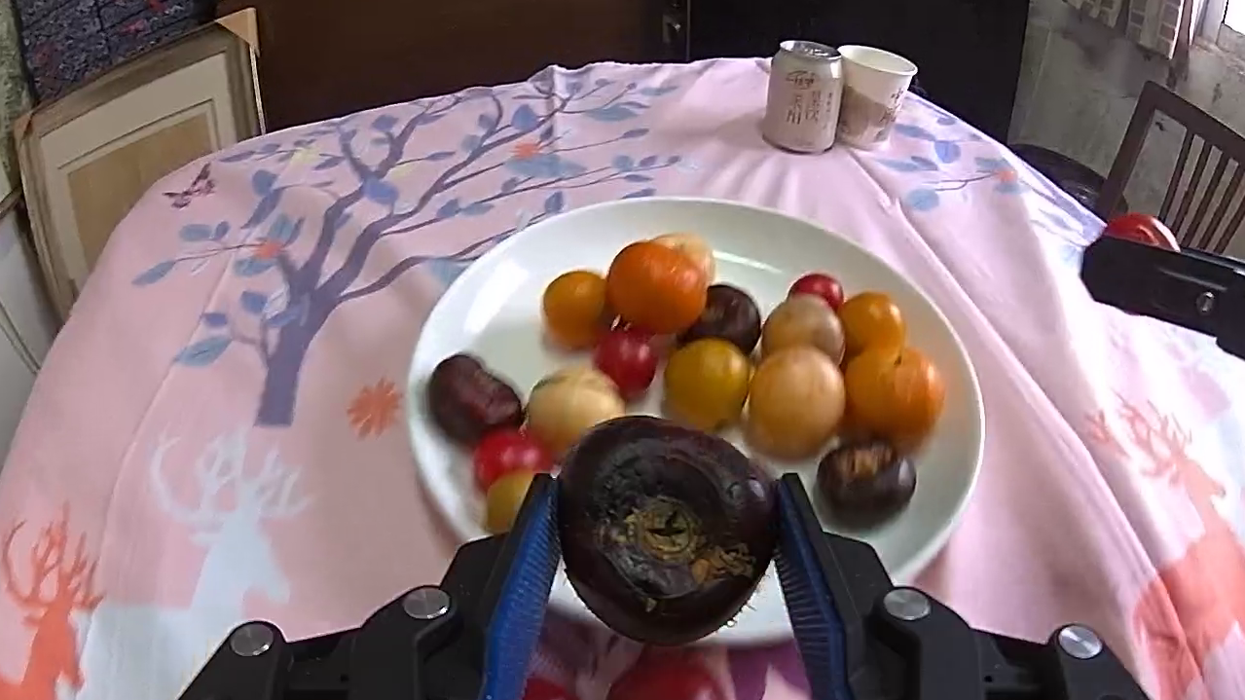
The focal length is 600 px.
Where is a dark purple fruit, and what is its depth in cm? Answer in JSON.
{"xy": [668, 531], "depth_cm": 10.5}
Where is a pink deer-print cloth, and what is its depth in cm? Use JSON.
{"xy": [186, 482], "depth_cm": 21.8}
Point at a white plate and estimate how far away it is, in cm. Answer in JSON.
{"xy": [478, 307], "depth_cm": 28.4}
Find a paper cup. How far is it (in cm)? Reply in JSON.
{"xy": [875, 92], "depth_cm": 46.7}
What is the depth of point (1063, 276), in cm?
35.9
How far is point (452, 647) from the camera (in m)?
0.07
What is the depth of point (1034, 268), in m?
0.36
